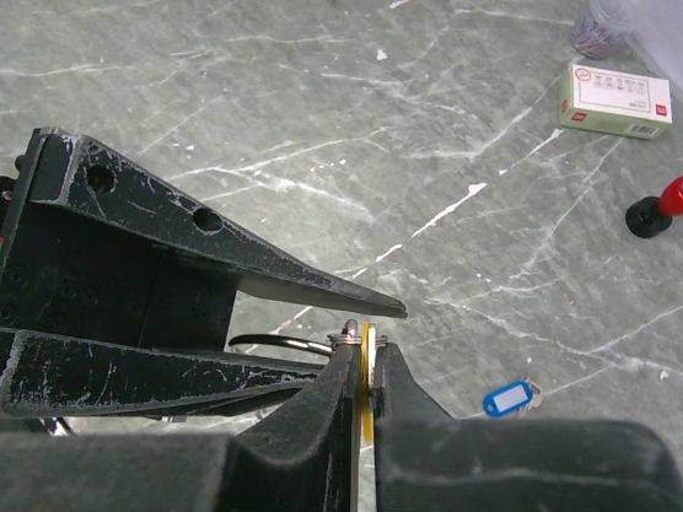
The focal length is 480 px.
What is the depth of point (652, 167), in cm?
53.2
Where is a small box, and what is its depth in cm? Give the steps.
Location: (606, 101)
Edge pixels: (560, 93), (671, 112)
Span in pixels = √((671 − 560)² + (112 − 93)²) = 113 px
Real span ≈ 11.7 cm
Depth = focal length × real span ÷ span in pixels = 480 × 11.7 ÷ 113 = 49.7 cm
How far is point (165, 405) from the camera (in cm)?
14.4
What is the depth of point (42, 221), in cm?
12.9
